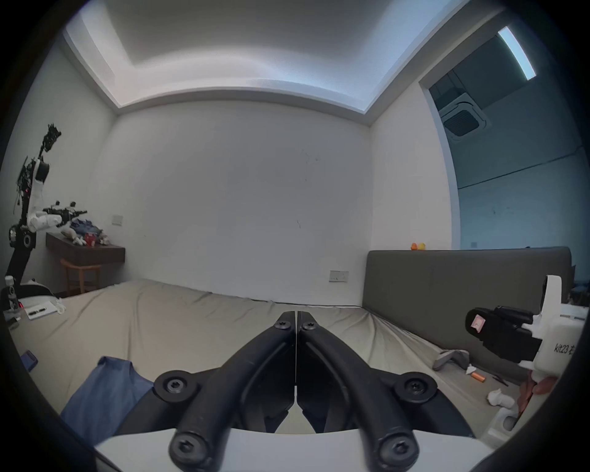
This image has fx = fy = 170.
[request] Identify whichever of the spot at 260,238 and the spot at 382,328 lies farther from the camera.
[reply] Farther: the spot at 260,238
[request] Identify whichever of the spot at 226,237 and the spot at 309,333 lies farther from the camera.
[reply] Farther: the spot at 226,237
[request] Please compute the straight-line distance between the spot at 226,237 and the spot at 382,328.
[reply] It's about 129 cm.
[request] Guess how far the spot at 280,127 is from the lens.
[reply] I'd say 143 cm.
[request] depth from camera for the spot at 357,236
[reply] Roughly 148 cm from the viewpoint.
